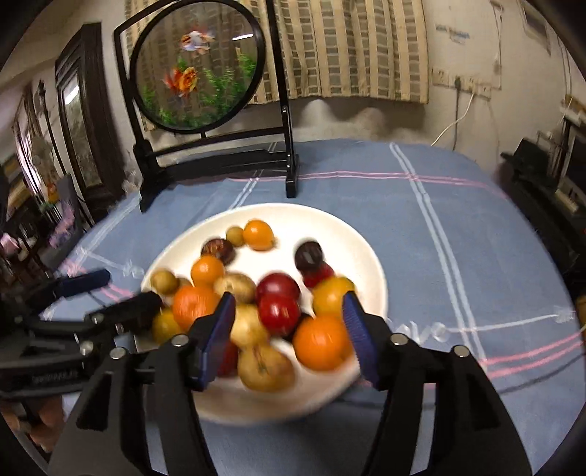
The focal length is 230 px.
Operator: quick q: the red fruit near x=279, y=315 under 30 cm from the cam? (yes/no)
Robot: yes
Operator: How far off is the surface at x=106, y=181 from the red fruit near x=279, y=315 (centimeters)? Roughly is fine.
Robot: It comes to 162 cm.
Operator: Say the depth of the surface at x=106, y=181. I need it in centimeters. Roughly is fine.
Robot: Around 111 cm.
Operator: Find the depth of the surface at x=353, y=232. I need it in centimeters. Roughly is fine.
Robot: Depth: 24 cm.
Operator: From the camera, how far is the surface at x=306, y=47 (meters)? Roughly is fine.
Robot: About 0.68 m from the camera.
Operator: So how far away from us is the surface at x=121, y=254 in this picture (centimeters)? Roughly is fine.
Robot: Close to 32 cm.
